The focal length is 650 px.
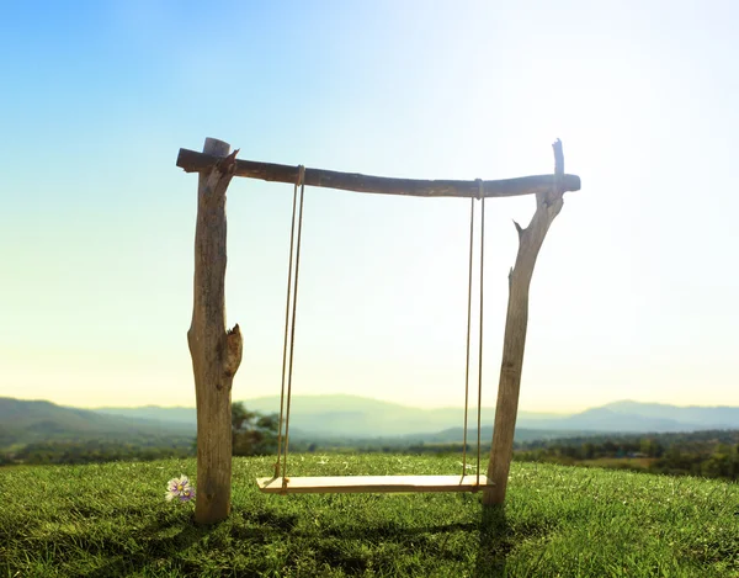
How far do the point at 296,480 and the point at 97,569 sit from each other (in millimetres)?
1505

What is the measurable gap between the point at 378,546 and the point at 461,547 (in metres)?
0.62

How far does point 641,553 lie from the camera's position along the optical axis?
4758 millimetres

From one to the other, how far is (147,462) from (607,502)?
5.61 m

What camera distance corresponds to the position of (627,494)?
6.64 metres

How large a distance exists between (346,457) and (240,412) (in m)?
6.70

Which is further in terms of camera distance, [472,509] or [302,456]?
[302,456]

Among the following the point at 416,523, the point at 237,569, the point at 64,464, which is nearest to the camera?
the point at 237,569

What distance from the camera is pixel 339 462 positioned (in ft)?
27.7

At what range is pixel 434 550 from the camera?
15.8ft

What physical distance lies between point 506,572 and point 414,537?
811mm

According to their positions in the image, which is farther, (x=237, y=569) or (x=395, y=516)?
(x=395, y=516)

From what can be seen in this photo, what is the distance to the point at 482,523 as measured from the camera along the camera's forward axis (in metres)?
5.35

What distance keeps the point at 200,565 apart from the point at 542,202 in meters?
4.13

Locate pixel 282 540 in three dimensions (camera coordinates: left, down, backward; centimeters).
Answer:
(65, 188, -486)

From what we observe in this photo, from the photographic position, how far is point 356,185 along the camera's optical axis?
223 inches

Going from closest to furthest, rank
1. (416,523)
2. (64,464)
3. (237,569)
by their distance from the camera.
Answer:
(237,569)
(416,523)
(64,464)

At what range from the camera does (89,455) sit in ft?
32.7

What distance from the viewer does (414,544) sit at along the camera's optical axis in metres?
4.89

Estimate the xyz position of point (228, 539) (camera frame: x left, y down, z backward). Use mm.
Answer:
(1040, 1844, -4785)

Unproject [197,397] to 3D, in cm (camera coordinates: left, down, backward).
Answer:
(134, 85, -507)

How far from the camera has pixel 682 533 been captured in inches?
208
